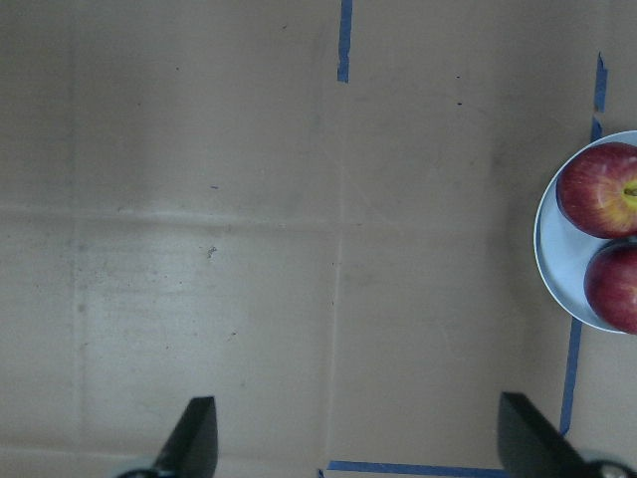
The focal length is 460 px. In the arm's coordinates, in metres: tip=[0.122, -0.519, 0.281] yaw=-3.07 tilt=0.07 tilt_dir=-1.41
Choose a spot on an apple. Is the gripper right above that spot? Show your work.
Apple: at (595, 188)
Going straight down, the gripper lands at: (338, 292)
Error right in the picture ~ 0.200 m
Error up in the picture ~ 0.087 m
Picture right, in the arm's axes = (cos(yaw), sin(yaw)) = (cos(-3.07), sin(-3.07)) = (-0.997, -0.072)
Picture up, in the arm's axes = (-sin(yaw), cos(yaw)) = (0.072, -0.997)
Move = error right * picture right + error up * picture up = 0.200 * (-0.997, -0.072) + 0.087 * (0.072, -0.997) = (-0.193, -0.101) m
Goal = tip + move = (0.122, -0.519) + (-0.193, -0.101) = (-0.071, -0.620) m
Length of the move = sqrt((-0.193)**2 + (-0.101)**2) = 0.218 m
Lined up (within 0.02 m)? 0.218 >= 0.02, so no
